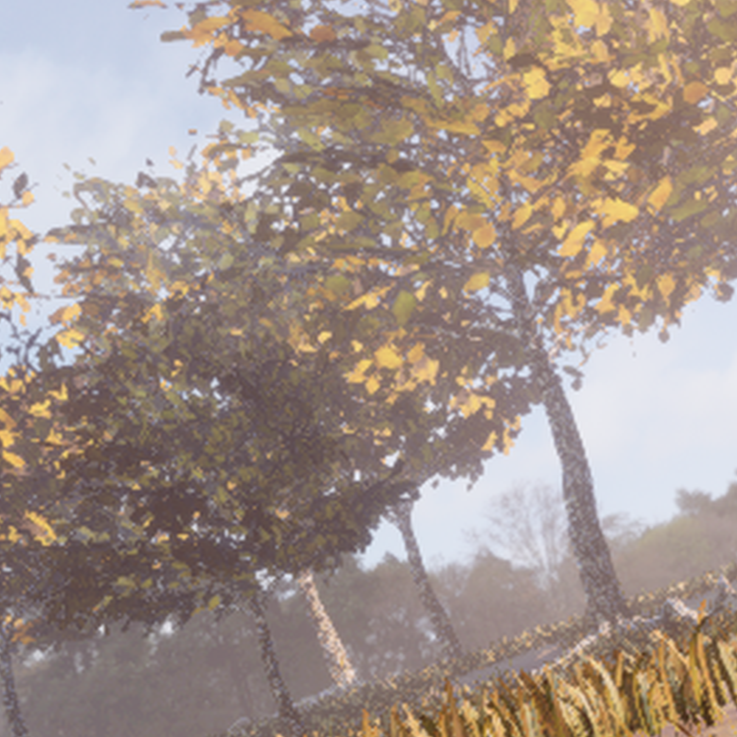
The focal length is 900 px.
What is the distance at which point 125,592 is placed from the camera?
106ft

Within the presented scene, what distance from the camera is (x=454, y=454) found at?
52.6m

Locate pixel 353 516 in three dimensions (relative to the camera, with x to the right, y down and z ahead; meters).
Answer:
(-0.58, 5.82, 33.91)

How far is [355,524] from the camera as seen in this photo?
3390 cm

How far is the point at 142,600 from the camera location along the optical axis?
35049 millimetres

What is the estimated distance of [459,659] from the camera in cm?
4513

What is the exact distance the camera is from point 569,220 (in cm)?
3772

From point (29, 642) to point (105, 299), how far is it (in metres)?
19.1

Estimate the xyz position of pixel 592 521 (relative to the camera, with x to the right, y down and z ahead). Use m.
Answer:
(9.16, 6.46, 36.27)

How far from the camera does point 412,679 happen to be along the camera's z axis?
44.2 m

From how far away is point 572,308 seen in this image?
1654 inches

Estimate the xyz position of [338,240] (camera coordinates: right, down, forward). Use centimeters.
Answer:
(-121, -480, 3943)

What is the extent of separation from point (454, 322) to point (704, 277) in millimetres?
13693

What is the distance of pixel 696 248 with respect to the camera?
119 ft
